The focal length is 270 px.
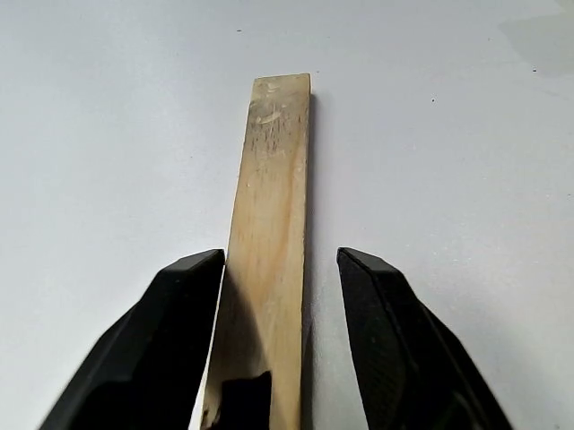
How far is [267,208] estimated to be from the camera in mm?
103

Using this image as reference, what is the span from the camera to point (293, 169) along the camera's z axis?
10.8cm

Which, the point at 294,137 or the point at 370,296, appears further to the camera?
the point at 294,137

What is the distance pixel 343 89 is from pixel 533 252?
0.111 meters

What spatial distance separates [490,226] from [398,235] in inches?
1.39

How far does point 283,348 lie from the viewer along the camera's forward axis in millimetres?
80

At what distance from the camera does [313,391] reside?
3.39 inches

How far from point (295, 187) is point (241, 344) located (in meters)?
0.059

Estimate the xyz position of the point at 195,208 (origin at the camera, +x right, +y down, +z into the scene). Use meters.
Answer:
(-0.041, -0.012, 0.121)

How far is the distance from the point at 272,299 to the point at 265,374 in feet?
0.069

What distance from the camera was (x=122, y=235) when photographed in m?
0.118

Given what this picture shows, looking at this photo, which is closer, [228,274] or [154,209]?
[228,274]

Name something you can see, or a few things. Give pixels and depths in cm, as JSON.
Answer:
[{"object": "loose crossbar", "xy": [267, 206], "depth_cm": 10.3}]

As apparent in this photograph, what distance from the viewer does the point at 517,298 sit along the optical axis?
95mm

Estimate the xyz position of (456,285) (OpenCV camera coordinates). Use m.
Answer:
(0.061, 0.018, 0.099)

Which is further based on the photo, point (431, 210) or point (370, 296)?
point (431, 210)

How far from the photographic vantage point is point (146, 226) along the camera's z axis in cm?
11.9

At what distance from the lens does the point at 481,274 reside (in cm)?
10.0
